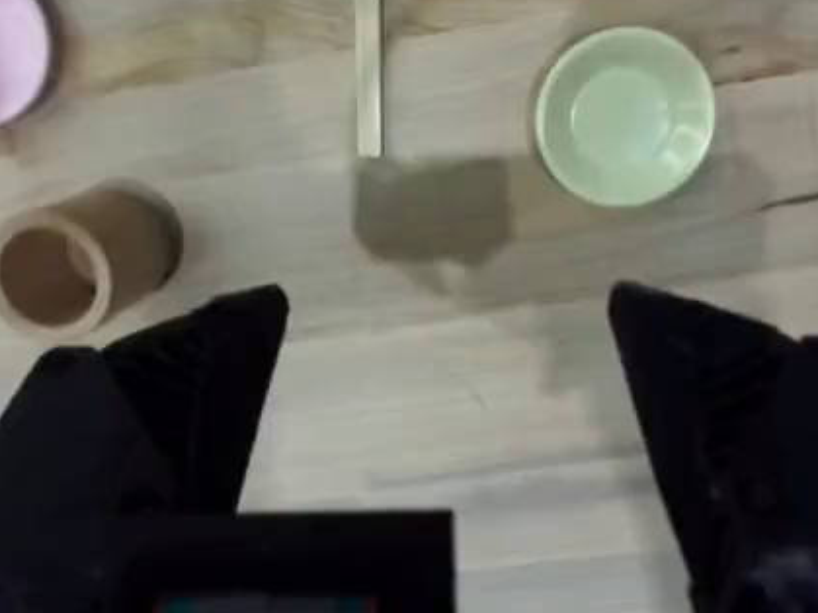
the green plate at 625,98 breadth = 78 mm
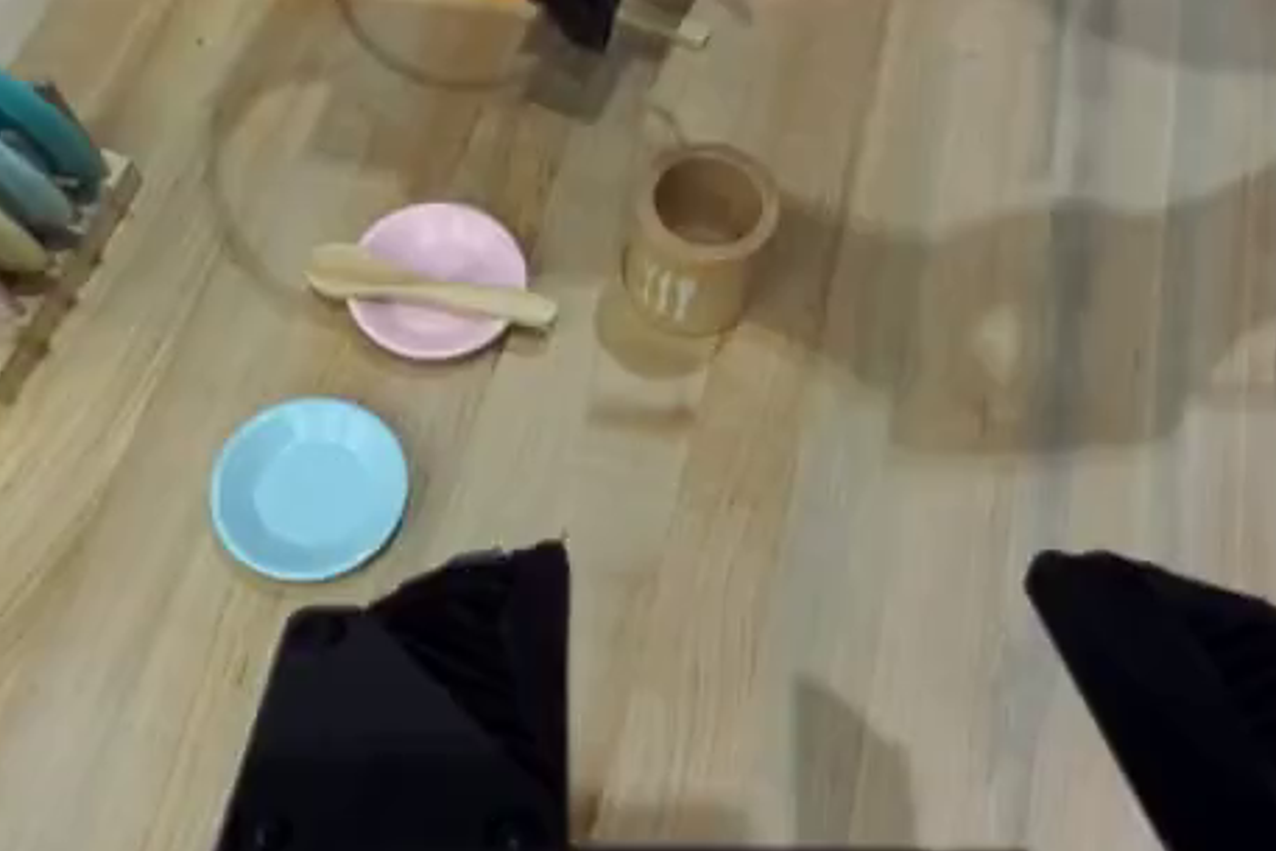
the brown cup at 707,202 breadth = 50 mm
